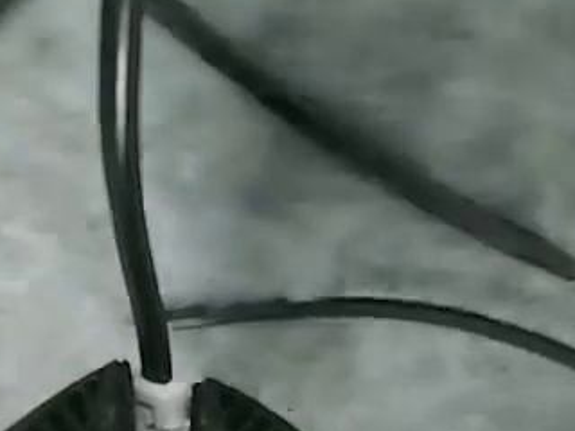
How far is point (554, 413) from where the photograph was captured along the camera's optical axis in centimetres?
16.2

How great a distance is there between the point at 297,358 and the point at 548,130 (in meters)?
0.06

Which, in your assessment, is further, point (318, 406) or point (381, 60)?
point (318, 406)

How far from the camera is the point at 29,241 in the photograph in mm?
141

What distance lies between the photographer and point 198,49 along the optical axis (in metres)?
0.13

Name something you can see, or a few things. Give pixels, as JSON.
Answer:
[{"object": "thin black cord", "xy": [126, 106]}]

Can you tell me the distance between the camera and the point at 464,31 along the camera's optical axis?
0.13 meters

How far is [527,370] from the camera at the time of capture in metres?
0.16

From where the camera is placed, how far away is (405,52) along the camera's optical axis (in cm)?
13.0

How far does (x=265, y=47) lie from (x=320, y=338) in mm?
56

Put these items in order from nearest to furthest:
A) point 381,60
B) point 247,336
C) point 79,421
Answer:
1. point 79,421
2. point 381,60
3. point 247,336

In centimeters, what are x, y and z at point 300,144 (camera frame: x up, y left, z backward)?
(1.2, -0.2, -13.6)

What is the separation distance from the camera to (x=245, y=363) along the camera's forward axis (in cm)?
15.4

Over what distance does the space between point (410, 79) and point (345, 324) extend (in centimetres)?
4.7

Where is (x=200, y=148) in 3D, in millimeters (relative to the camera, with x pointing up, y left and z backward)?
(11, 15, -135)

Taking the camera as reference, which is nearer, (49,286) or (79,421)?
(79,421)

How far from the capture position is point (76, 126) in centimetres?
13.2
